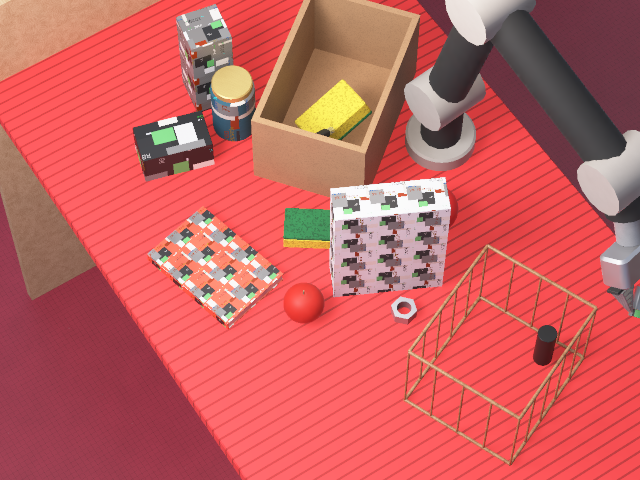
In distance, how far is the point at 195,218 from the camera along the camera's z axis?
3270 millimetres

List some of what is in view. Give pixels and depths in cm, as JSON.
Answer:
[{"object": "sponge", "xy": [335, 112], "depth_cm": 330.6}, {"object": "box", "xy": [202, 51], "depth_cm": 325.4}]

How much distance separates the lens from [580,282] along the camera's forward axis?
3.231 m

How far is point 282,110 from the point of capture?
3.358m

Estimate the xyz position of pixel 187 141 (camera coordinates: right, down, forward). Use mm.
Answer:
(-227, -169, 3294)

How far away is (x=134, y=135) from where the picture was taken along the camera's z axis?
3306 mm

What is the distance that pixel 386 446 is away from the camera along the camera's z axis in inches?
121.22

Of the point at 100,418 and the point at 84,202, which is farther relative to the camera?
the point at 100,418

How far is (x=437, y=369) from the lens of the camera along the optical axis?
9.686 feet

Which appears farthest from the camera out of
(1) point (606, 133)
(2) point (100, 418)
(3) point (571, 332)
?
(2) point (100, 418)

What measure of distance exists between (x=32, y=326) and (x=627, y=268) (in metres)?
1.526

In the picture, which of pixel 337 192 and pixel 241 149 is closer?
pixel 337 192

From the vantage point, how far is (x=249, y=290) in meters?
3.200

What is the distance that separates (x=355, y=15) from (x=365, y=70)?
0.134 m

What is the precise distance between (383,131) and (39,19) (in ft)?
2.095

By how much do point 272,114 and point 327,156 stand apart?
5.74 inches

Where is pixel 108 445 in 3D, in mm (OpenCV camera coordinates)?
(-432, 419, 3921)

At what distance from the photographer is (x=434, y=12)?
447.7cm
